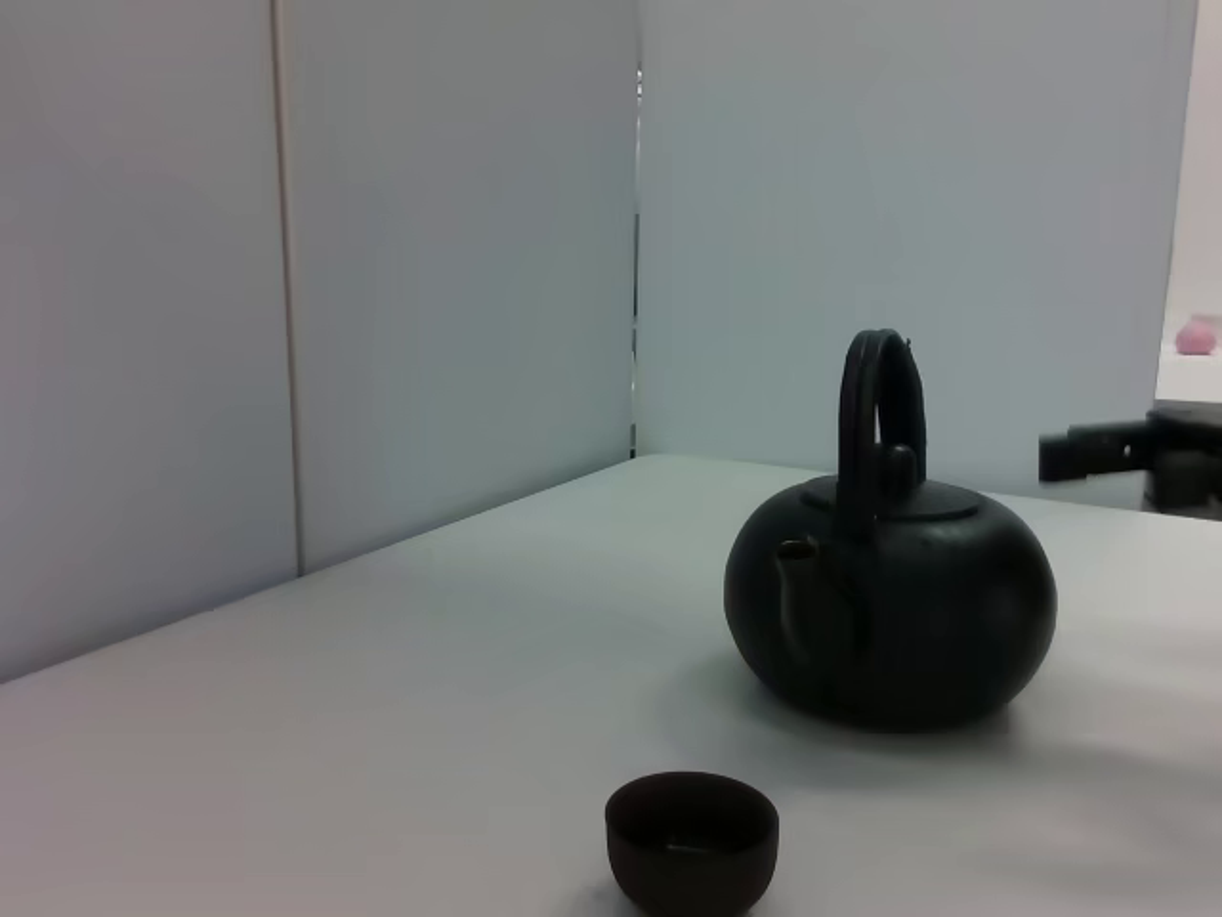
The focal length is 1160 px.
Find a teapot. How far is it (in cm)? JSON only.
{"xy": [892, 608], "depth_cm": 42.8}
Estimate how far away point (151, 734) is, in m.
0.465
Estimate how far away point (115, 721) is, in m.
0.478
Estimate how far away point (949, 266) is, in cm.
87.4
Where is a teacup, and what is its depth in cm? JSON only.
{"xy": [692, 837], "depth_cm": 35.9}
